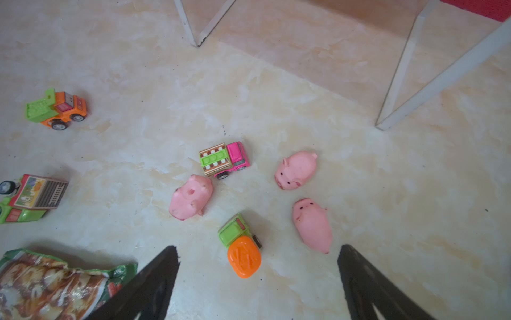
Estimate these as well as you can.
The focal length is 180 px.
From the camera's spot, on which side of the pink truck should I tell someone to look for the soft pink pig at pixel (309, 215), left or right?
right

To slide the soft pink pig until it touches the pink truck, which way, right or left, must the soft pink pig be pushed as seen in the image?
left

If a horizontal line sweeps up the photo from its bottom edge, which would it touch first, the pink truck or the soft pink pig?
the soft pink pig

